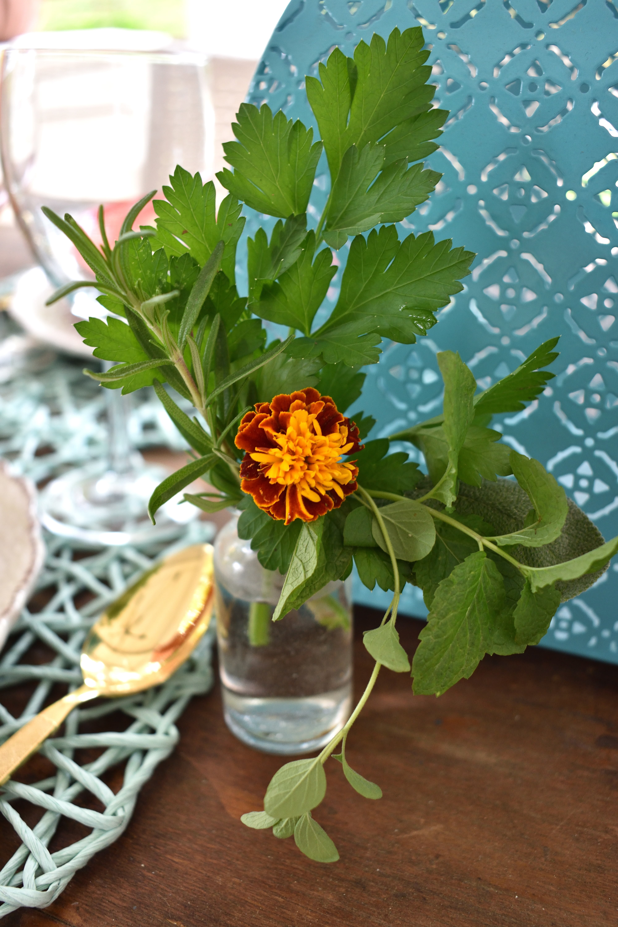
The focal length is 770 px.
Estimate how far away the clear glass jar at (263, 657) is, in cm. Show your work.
Edges: (236, 518), (247, 743)
Actual size ~ 9.5 cm
Size in the image = sqrt((247 - 236)**2 + (743 - 518)**2) = 225 px
Distance = focal length * actual size / size in the image = 770 * 9.5 / 225 = 32.5 cm
